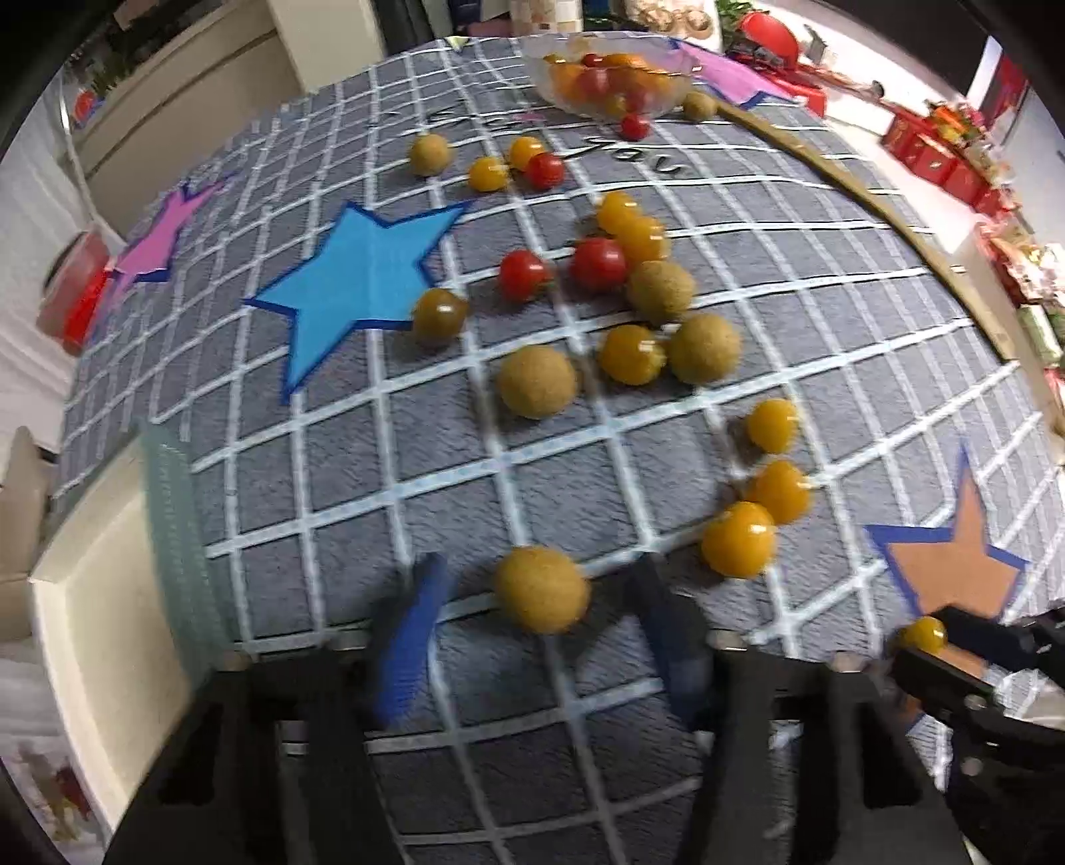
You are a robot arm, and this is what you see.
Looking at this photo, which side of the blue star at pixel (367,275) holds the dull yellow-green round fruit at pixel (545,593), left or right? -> Right.
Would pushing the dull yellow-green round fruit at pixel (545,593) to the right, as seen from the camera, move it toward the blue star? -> No.
